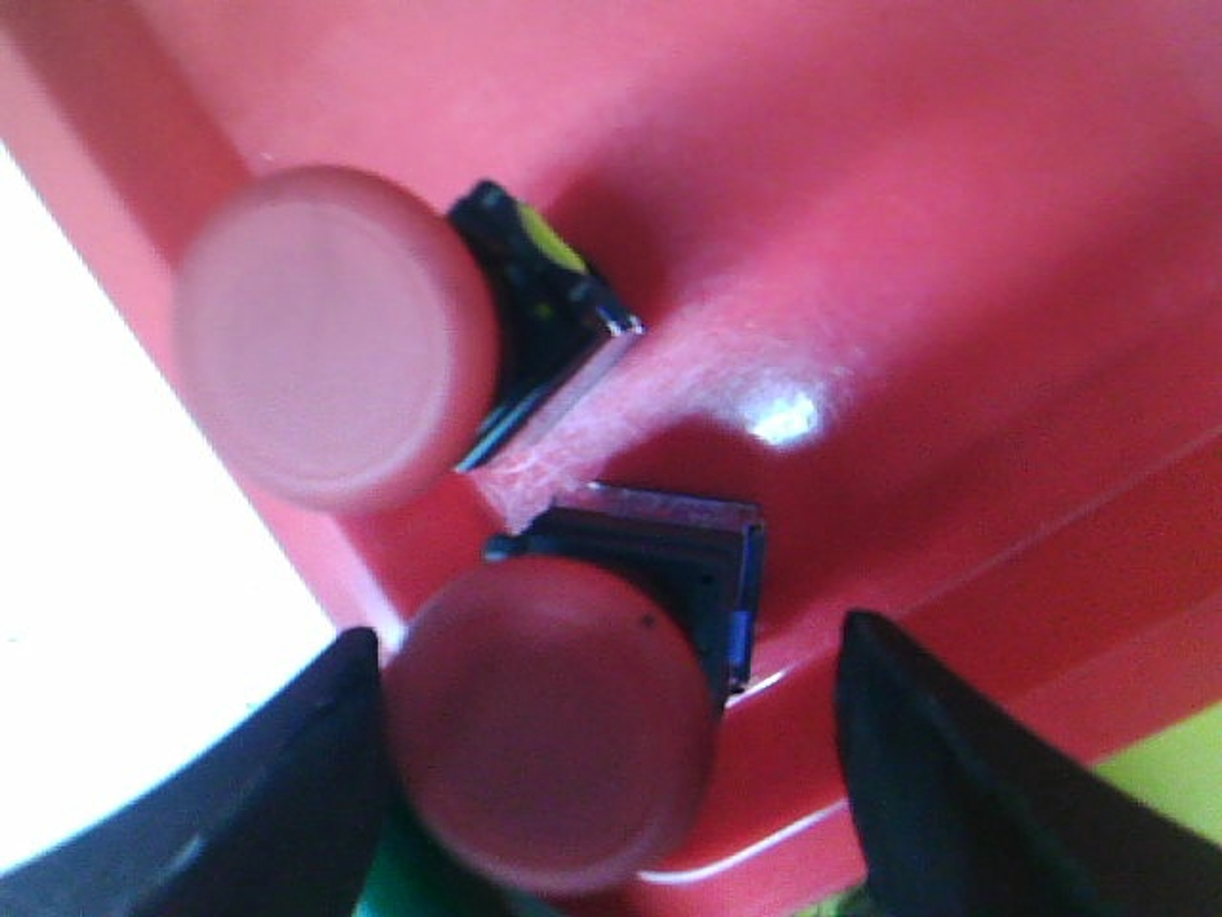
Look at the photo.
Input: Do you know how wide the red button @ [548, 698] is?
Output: 3.6 centimeters
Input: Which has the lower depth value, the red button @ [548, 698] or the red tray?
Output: the red button
